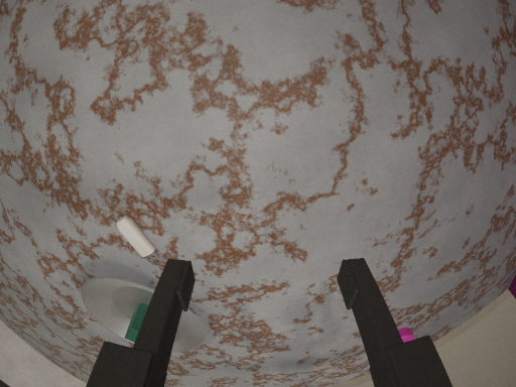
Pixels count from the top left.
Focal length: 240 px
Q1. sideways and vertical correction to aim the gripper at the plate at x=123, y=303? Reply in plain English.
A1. To line the gripper up with the plate, it should move 17.6 cm to the left and 14.5 cm down.

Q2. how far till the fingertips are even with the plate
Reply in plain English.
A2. Along the gripper's pointing direction, the plate lies ahead of the fingertips by 6.9 cm.

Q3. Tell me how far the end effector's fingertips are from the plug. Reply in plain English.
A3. From the fingertips, the distance to the plug comes to 13.1 cm.

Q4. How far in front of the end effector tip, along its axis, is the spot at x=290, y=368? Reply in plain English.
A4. The fingertips would draw level with the spot at x=290, y=368 after a forward move of 8.4 cm.

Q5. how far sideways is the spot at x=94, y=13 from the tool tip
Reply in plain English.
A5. The side offset from the fingertips to the spot at x=94, y=13 works out to 12.6 cm to the left.

